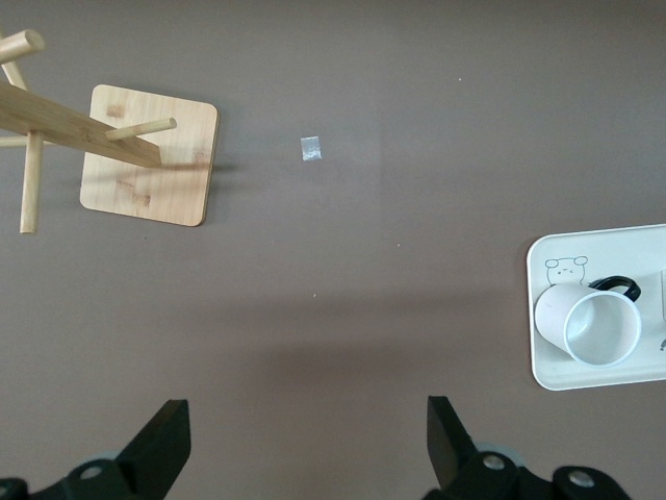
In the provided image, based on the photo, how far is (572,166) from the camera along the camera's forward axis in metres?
0.539

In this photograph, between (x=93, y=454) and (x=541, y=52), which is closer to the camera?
(x=541, y=52)

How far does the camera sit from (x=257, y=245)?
53.9 cm

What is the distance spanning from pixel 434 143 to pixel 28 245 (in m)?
0.556

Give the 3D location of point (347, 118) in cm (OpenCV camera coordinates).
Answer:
(1.4, -17.8, 52.6)

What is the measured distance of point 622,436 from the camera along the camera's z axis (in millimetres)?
578

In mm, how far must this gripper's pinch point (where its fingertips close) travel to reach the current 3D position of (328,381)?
411

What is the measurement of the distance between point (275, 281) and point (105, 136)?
259 millimetres

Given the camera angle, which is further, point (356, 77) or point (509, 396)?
point (509, 396)

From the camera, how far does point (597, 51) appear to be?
526 millimetres

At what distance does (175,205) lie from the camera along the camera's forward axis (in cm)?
52.3

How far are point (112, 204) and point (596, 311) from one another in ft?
2.167

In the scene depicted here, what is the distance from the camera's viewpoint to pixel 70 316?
1.777ft

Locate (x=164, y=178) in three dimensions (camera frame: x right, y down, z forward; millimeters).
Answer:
(-222, -98, 520)

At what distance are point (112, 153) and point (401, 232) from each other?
13.85 inches

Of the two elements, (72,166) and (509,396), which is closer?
(72,166)

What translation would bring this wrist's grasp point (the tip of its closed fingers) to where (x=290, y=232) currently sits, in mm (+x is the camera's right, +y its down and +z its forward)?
(-50, -91, 374)

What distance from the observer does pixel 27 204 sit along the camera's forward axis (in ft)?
0.952

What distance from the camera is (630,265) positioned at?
1.815 feet

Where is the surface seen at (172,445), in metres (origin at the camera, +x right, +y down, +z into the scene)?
(-0.055, 0.064, 0.135)

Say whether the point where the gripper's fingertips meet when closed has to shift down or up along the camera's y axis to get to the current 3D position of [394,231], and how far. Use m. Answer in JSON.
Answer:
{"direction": "up", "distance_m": 0.093}

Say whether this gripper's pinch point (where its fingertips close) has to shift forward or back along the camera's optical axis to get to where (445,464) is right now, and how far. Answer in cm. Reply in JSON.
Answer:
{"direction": "back", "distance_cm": 4.2}

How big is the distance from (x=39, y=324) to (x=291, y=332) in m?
0.343

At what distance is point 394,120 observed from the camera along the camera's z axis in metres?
0.528

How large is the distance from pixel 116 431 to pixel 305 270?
349 mm
